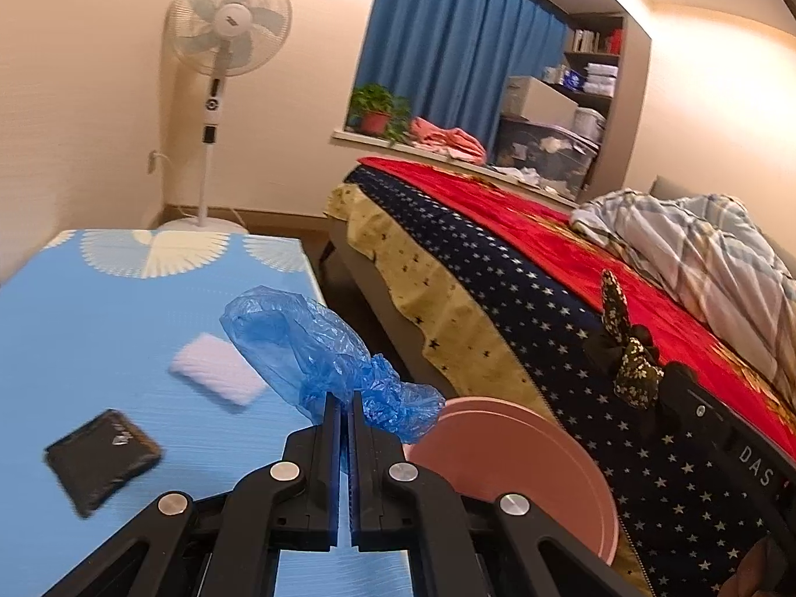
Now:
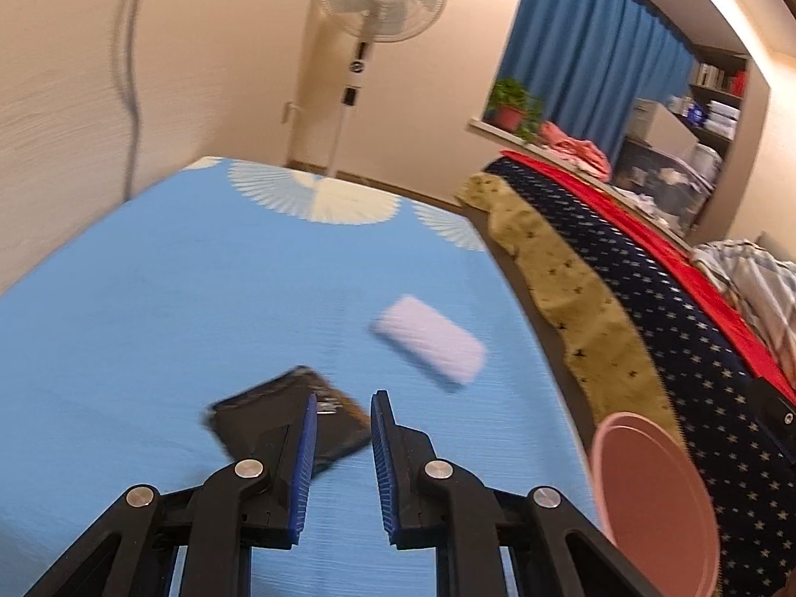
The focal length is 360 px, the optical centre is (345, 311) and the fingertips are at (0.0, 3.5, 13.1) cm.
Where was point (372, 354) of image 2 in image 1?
[170, 391]
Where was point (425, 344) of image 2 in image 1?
[211, 376]
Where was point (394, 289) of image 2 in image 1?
[199, 328]
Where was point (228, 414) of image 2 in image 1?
[58, 453]
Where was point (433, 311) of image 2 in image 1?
[224, 344]
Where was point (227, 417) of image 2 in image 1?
[58, 455]
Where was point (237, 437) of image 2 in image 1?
[64, 470]
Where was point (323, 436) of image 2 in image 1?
[117, 462]
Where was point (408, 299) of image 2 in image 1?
[204, 337]
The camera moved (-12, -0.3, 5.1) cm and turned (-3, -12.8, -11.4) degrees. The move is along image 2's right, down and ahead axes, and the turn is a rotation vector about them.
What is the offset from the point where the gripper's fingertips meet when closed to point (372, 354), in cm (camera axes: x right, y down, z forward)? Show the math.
Same point in image 1: (170, 391)
Lens distortion: too large to triangulate
Depth ≈ 26.8 cm
Right of the camera = (x − centre x) × depth / focal length = (372 − 345) × 26.8 / 360 = 2.0 cm
Down from the camera = (y − centre y) × depth / focal length = (354 − 311) × 26.8 / 360 = 3.2 cm
From the fingertips = (right, down, depth) − fingertips = (2.0, 3.2, 26.8) − (0.0, 3.5, 13.1) = (2.0, -0.3, 13.7) cm
Between the fingers? no
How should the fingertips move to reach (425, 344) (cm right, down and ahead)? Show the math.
Same point in image 1: (211, 376)
Lens distortion: too large to triangulate
Depth ≈ 27.4 cm
Right of the camera = (x − centre x) × depth / focal length = (425 − 345) × 27.4 / 360 = 6.1 cm
Down from the camera = (y − centre y) × depth / focal length = (344 − 311) × 27.4 / 360 = 2.5 cm
From the fingertips = (right, down, depth) − fingertips = (6.1, 2.5, 27.4) − (0.0, 3.5, 13.1) = (6.1, -1.0, 14.3) cm
Between the fingers? no
